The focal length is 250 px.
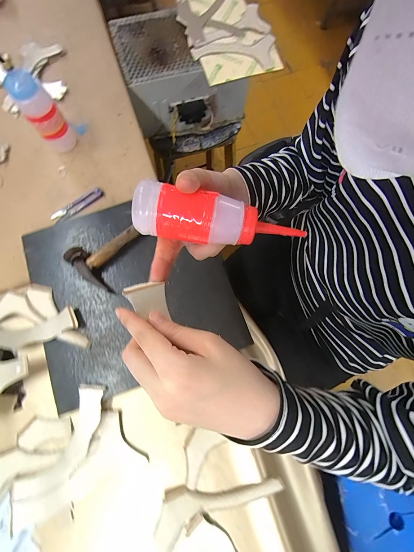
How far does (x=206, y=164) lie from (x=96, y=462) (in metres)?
1.172

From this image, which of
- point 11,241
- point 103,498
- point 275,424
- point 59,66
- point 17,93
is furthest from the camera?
point 59,66

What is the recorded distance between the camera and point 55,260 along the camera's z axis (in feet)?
1.361

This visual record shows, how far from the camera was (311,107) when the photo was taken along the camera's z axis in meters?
1.593

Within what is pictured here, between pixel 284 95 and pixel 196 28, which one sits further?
pixel 284 95

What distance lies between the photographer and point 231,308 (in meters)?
0.395

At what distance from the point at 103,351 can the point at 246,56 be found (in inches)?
26.98

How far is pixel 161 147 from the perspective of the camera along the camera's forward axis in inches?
28.07

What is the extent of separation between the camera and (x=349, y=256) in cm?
32.5

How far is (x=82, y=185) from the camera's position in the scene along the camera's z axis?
18.81 inches

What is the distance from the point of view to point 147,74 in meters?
0.567

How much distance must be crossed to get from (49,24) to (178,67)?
31.1cm

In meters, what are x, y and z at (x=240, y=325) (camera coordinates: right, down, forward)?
(0.052, 0.076, 0.390)

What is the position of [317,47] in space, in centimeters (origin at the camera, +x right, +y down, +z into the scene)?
(63.7, -132.1, 145.6)

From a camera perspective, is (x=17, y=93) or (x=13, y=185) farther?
(x=13, y=185)

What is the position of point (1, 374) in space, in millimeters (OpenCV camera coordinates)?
(-297, 142, 363)

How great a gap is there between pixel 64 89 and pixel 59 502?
2.390 ft

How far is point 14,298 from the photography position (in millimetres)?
400

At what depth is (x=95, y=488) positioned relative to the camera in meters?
0.353

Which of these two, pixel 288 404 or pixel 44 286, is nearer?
pixel 288 404

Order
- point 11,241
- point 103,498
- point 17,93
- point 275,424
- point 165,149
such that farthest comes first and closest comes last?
point 165,149 > point 11,241 > point 17,93 > point 103,498 > point 275,424

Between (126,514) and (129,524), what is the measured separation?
0.013m

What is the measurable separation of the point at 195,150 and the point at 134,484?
749mm
